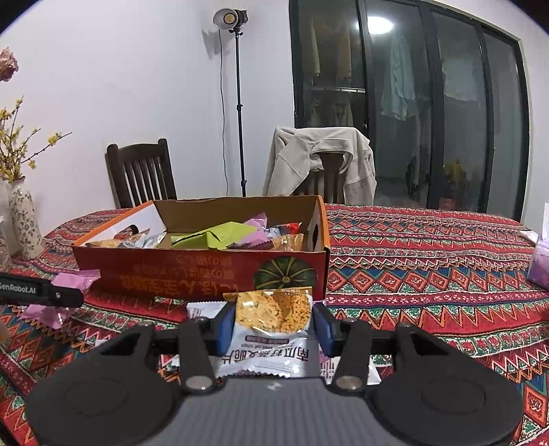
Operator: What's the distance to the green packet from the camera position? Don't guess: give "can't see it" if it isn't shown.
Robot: Around 24cm.
